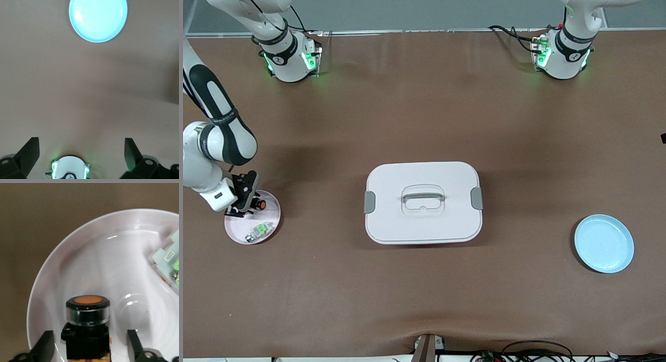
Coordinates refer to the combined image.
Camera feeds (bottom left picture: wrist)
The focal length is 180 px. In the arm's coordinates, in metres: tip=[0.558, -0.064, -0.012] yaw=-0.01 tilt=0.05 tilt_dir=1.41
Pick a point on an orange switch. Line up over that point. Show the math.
Orange switch: at (87, 337)
Going straight down, the gripper lands at: (90, 337)
Gap right in the picture ≈ 0.000 m
Gap up in the picture ≈ 0.015 m
Picture right, in the arm's axes = (cos(yaw), sin(yaw)) = (cos(-0.01), sin(-0.01)) = (1.000, -0.010)
Picture up, in the arm's axes = (-sin(yaw), cos(yaw)) = (0.010, 1.000)
Move = gap right × picture right + gap up × picture up = 0.000 × (1.000, -0.010) + 0.015 × (0.010, 1.000) = (0.000, 0.015) m
Goal = tip + move = (0.558, -0.064) + (0.000, 0.015) = (0.558, -0.049) m
Length of the move = √(0.000² + 0.015²) = 0.015 m
Lined up before moving (within 0.02 m)? 0.015 < 0.02, so yes
